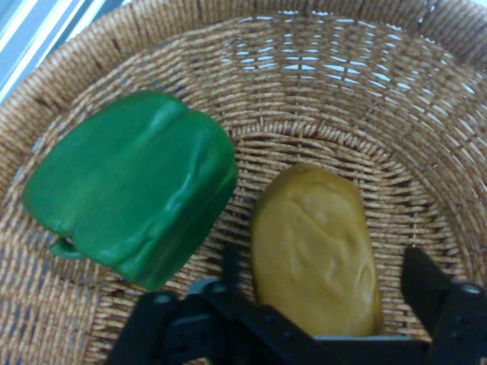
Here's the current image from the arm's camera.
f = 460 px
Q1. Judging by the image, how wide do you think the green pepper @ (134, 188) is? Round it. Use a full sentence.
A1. The physical width of the green pepper @ (134, 188) comes out to 7 centimetres.

